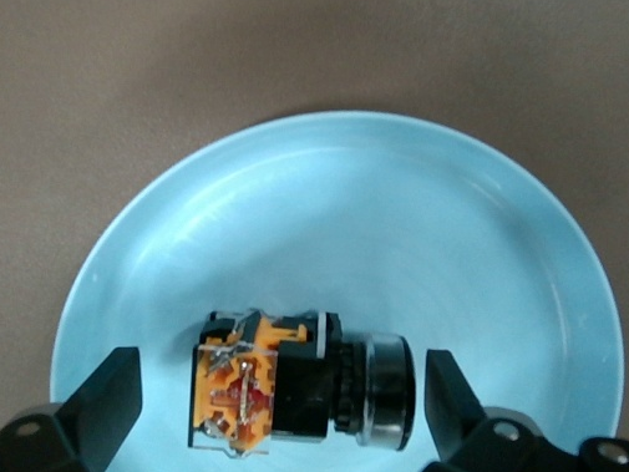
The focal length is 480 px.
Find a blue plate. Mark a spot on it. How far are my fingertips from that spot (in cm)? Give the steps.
Where the fingertips would meet: pixel (282, 375), depth ≈ 16.4 cm
Blue plate: pixel (381, 219), depth ≈ 15.7 cm
Forward = object depth − fingertip depth = 15.7 − 16.4 = -0.7 cm
Right of the fingertips ≈ 3.3 cm
Down from the fingertips ≈ -5.4 cm
Total distance = √(forward² + right² + down²) = √((-0.7)² + 3.3² + (-5.4)²) = 6.4 cm
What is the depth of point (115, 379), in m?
0.131
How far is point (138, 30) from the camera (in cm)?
15.3
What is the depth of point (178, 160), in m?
0.160
